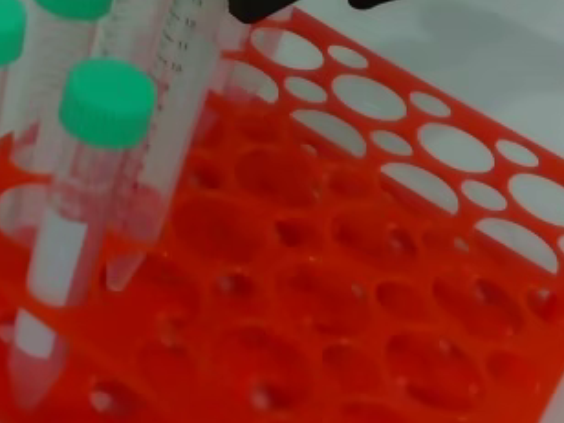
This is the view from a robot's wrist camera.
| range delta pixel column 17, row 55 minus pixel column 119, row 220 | -4.4 centimeters |
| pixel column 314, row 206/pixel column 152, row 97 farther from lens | pixel column 314, row 206 |
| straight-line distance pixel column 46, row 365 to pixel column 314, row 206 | 9.8 centimeters |
